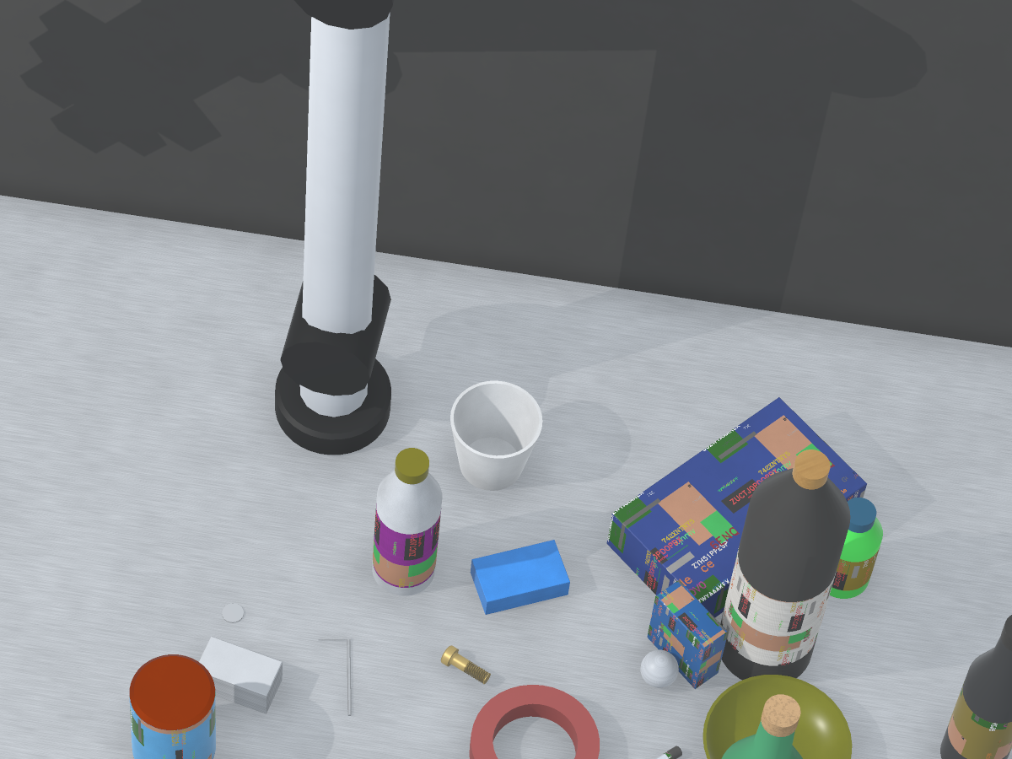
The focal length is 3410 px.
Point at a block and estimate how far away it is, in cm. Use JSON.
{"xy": [242, 674], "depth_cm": 304.1}
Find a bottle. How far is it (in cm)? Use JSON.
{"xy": [406, 525], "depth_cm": 303.3}
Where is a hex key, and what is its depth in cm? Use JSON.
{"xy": [348, 667], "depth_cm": 308.8}
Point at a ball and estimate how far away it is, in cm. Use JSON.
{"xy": [659, 669], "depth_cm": 307.5}
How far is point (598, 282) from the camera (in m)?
3.341
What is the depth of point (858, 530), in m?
3.086
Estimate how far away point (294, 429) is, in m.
3.198
